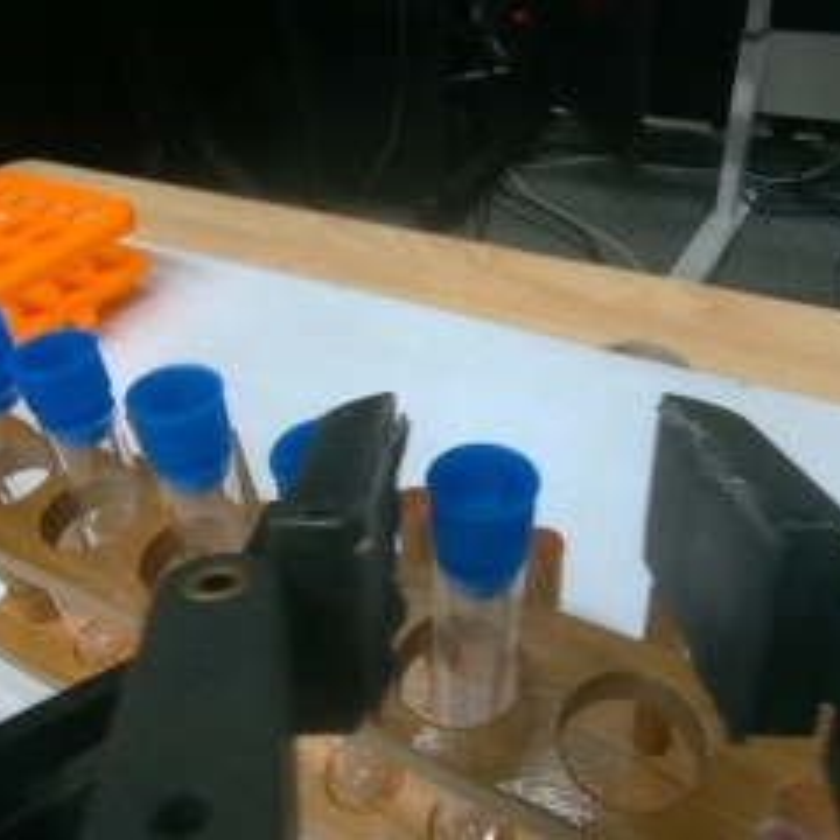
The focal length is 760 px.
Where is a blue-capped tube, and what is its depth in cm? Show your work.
Pixel: (176, 397)
Endpoints: (155, 469), (233, 451)
Size in pixels = √((233 − 155)² + (469 − 451)²) = 80 px
True size ≈ 1.4 cm
Depth = focal length × true size ÷ size in pixels = 760 × 1.4 ÷ 80 = 13.3 cm
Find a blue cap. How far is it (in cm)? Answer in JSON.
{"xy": [481, 477], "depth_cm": 9.8}
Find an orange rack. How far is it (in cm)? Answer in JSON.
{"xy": [5, 239], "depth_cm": 35.4}
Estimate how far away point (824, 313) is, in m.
0.37
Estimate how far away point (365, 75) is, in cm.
145.0
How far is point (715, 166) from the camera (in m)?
1.86
